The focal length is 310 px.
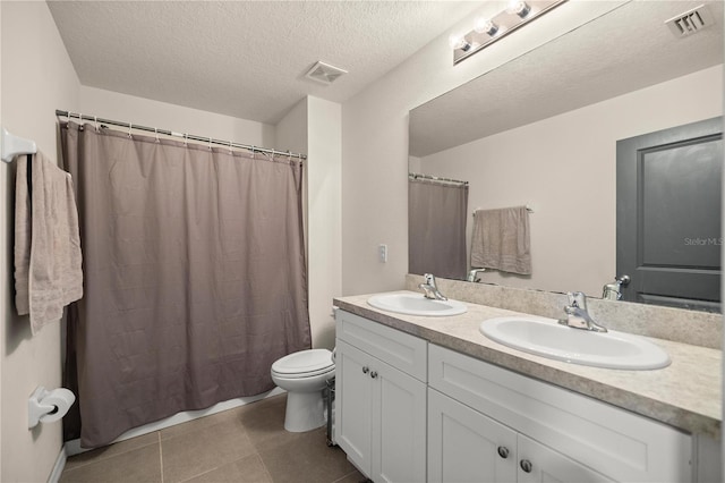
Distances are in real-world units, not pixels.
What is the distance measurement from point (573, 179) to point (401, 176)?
3.20ft

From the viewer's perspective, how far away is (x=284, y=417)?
2104 mm

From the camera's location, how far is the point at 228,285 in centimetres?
219

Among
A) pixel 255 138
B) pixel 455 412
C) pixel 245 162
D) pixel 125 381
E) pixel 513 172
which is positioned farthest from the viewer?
pixel 255 138

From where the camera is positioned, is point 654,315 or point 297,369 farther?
point 297,369

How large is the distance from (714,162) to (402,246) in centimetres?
136

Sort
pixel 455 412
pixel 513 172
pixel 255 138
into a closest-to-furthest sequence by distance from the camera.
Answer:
pixel 455 412 < pixel 513 172 < pixel 255 138

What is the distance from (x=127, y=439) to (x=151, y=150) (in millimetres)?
1783

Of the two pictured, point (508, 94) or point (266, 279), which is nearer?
point (508, 94)

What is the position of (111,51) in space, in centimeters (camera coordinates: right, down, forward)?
(-146, -110, 181)

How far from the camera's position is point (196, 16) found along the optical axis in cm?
156

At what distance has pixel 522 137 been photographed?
4.59 ft

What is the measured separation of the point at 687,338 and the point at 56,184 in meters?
2.38

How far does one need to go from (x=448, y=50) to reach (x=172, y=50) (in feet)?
5.17

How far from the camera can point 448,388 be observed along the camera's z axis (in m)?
1.05

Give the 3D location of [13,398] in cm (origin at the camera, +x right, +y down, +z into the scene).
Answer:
(-123, 55, 109)

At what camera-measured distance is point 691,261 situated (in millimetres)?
966

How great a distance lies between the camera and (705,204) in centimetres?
93

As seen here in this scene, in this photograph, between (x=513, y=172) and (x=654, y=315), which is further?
(x=513, y=172)

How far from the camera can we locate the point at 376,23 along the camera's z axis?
1.62 m

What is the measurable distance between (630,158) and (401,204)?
115 cm

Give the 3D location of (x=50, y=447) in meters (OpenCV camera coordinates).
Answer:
(-1.50, 0.99, 1.49)

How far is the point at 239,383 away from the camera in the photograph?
7.30ft
